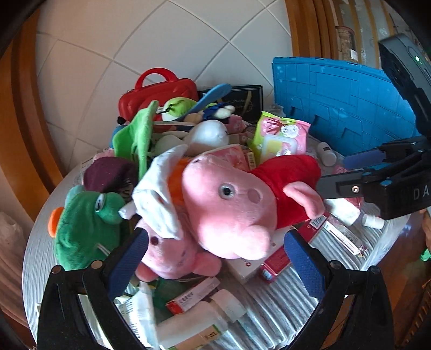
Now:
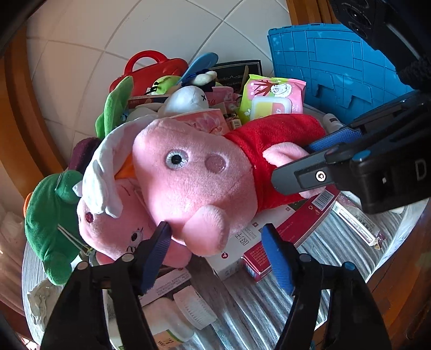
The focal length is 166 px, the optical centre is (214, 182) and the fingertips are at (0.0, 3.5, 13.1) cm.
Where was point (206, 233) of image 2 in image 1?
[256, 246]
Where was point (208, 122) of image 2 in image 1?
[232, 156]
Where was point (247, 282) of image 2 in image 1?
[262, 284]
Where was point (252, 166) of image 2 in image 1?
[275, 198]
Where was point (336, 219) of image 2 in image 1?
[326, 234]
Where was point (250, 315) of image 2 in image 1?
[267, 309]
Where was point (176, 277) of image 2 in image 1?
[209, 284]
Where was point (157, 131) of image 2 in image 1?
[210, 167]
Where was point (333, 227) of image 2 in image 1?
[324, 241]
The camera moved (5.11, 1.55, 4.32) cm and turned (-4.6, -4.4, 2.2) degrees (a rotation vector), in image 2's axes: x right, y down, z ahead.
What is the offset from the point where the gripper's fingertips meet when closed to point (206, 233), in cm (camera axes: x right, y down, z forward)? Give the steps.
Same point in image 1: (256, 246)
Lens distortion: small
Corrected for the turn = (256, 246) rotated by (4.6, 4.4, -2.2) degrees = (271, 231)
Disparity in x = 271 - 206 = 65 px
Pixels from centre = 271 - 214 = 57 px
Depth = (focal length · move right - pixels from centre · move ahead) / disparity = (166 · 5.11 - 57 · 4.32) / 65 = (848.26 - 246.24) / 65 = 602.02 / 65 = 9.3 cm
Right of the camera = (x - centre x) · depth / focal length = (206 - 214) · 9.3 / 166 = -0.4 cm
Down from the camera = (y - centre y) · depth / focal length = (233 - 182) · 9.3 / 166 = 2.9 cm
From the fingertips = (right, down, depth) - fingertips = (-0.4, 2.9, 9.3) - (0.0, 3.5, 13.1) = (-0.4, -0.6, -3.8) cm
Between the fingers? maybe
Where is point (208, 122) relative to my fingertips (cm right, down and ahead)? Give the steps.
Same point in image 1: (232, 156)
Lens distortion: small
Corrected for the turn = (232, 156) rotated by (4.6, 4.4, -2.2) degrees = (244, 141)
Disparity in x = 244 - 208 = 36 px
Pixels from centre = 244 - 214 = 30 px
Depth = (focal length · move right - pixels from centre · move ahead) / disparity = (166 · 5.11 - 30 · 4.32) / 36 = (848.26 - 129.6) / 36 = 718.66 / 36 = 20.0 cm
Right of the camera ≈ -0.7 cm
Down from the camera ≈ -7.6 cm
From the fingertips = (right, down, depth) - fingertips = (-0.7, -7.6, 20.0) - (0.0, 3.5, 13.1) = (-0.7, -11.1, 6.9) cm
Between the fingers? no
